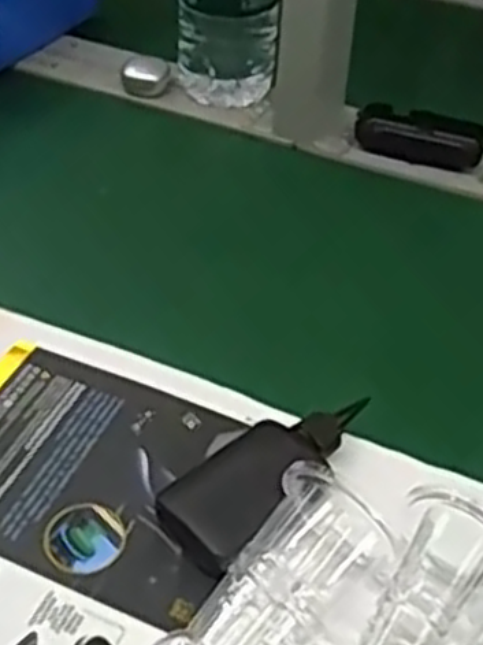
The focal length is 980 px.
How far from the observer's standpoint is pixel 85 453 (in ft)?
1.904

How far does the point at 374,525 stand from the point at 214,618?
0.304 feet

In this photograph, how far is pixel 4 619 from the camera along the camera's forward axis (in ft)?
1.641

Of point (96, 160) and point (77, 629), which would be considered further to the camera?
point (96, 160)

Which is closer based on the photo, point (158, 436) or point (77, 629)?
point (77, 629)

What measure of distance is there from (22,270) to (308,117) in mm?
292

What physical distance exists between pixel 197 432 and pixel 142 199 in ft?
1.135

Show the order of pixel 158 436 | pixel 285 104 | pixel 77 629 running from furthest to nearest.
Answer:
1. pixel 285 104
2. pixel 158 436
3. pixel 77 629

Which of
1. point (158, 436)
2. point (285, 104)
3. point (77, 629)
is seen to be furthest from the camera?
point (285, 104)

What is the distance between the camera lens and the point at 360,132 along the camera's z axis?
33.51 inches

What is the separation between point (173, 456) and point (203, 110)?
41.8 centimetres

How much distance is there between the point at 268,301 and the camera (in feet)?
3.078

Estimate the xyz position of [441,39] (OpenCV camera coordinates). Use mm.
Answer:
(236, -336, 1138)

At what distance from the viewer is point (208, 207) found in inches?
35.48

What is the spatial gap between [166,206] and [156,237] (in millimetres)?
31

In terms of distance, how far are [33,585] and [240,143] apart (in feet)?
1.578

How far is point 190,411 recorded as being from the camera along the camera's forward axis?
1.997 ft

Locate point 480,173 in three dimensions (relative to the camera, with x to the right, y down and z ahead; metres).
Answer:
(0.204, -0.128, 0.831)

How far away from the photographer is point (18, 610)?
50.5cm

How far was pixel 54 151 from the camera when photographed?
85.9 centimetres

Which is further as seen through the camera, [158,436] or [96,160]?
[96,160]

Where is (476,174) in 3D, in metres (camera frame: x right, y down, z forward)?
(0.200, -0.127, 0.830)

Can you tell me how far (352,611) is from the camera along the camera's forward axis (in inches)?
19.58
